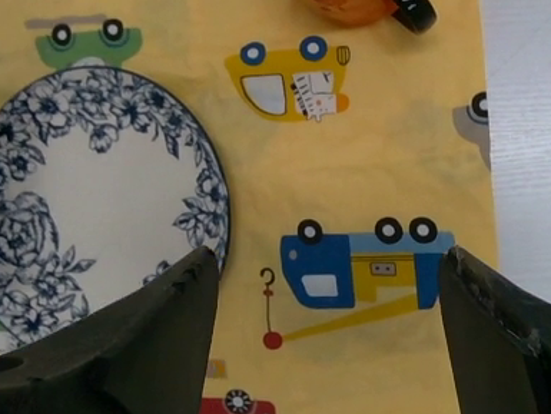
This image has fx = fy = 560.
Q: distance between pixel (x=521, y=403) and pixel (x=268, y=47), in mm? ~337 mm.
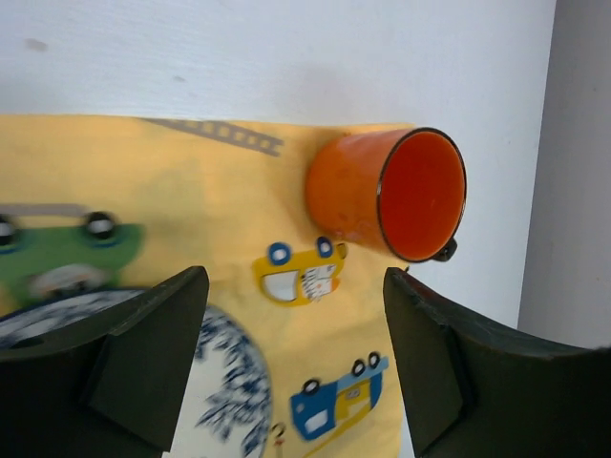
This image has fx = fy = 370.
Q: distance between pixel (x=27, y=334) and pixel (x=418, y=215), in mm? ~252 mm.
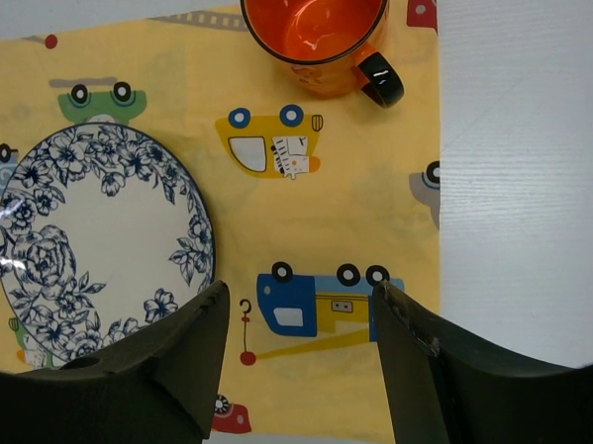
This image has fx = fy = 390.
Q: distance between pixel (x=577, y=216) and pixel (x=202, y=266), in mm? ~284 mm.
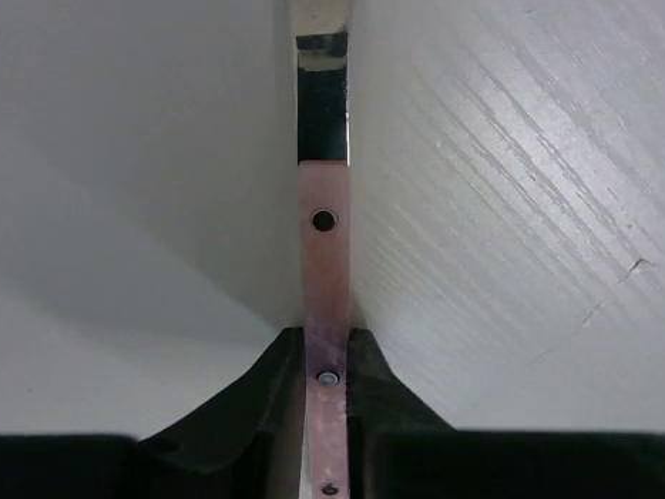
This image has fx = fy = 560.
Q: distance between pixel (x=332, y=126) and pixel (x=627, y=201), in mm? ~72 mm.
